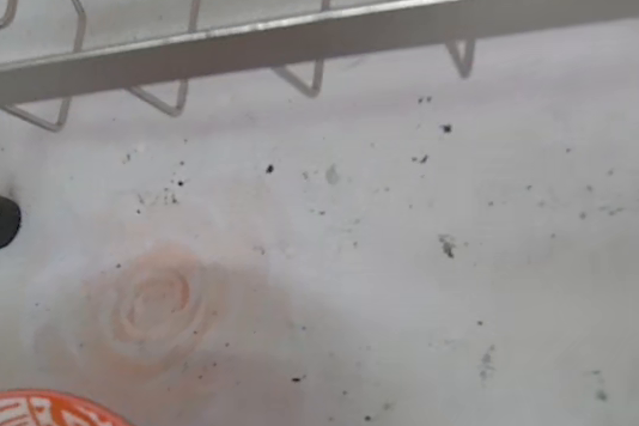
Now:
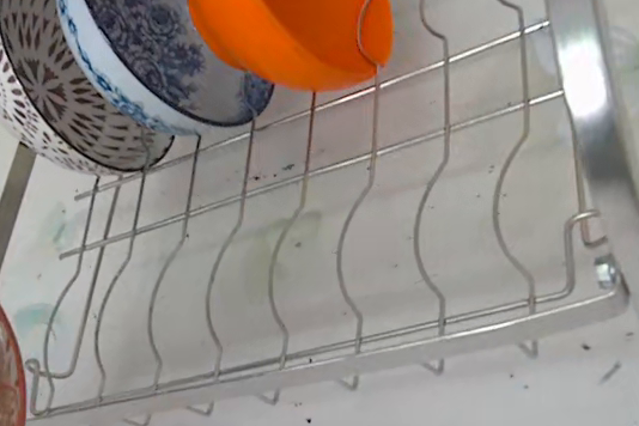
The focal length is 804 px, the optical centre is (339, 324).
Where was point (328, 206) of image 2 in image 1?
out of view
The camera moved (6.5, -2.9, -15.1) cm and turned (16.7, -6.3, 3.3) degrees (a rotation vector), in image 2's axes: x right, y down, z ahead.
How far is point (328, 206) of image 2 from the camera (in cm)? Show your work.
Match in image 1: out of view, so can't triangulate
Depth ≈ 41.8 cm
